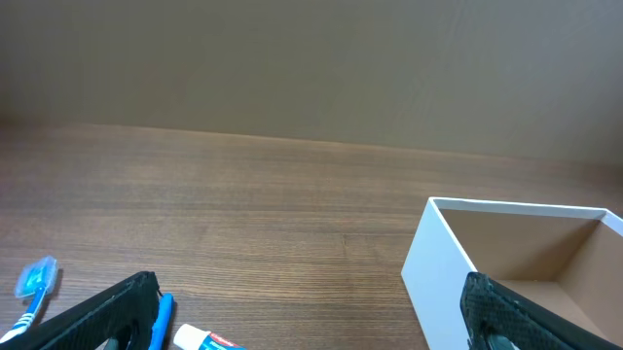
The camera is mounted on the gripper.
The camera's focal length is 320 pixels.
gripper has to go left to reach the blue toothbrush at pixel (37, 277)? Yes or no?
yes

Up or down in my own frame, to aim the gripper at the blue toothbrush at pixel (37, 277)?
down

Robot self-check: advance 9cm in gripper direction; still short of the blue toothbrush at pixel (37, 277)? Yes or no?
yes

